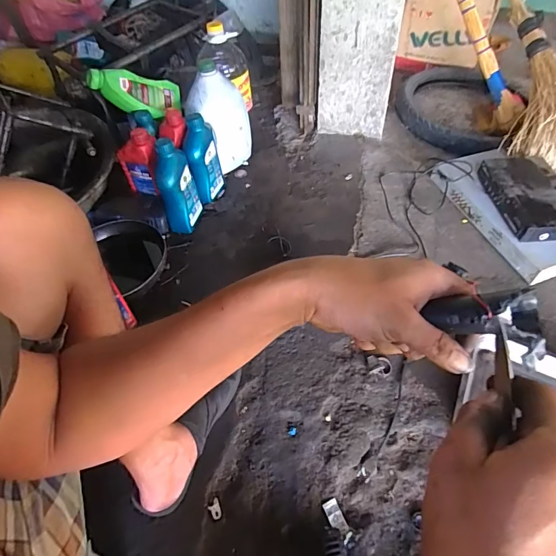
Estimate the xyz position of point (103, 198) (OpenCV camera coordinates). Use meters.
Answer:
(-0.457, -0.214, 1.092)

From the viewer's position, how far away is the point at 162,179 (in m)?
0.999

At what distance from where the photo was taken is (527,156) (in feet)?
3.525

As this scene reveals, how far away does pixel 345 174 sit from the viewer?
117.5 cm

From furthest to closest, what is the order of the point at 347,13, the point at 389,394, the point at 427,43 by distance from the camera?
the point at 427,43, the point at 347,13, the point at 389,394

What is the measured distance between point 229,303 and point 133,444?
16.9cm

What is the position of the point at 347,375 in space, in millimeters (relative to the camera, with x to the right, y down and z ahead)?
(142, 193, 817)

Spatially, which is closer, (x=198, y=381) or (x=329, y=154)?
(x=198, y=381)

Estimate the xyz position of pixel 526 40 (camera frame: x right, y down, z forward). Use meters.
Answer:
(0.738, -0.706, 1.114)

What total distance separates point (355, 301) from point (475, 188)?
93.9cm

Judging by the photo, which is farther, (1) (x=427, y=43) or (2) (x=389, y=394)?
(1) (x=427, y=43)

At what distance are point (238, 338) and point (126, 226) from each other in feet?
2.664

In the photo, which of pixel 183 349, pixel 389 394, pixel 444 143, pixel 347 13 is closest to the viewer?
pixel 183 349

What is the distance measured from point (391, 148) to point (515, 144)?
354 millimetres

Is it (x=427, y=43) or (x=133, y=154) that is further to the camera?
(x=427, y=43)

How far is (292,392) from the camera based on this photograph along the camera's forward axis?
79.9cm

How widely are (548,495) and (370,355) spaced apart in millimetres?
663

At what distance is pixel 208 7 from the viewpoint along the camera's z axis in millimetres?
1448

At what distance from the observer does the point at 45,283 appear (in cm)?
39.6

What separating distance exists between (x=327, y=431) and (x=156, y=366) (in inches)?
19.67

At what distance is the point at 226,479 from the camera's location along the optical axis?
2.386ft

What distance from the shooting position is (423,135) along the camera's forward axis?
4.197 feet

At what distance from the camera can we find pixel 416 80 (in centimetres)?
145.3
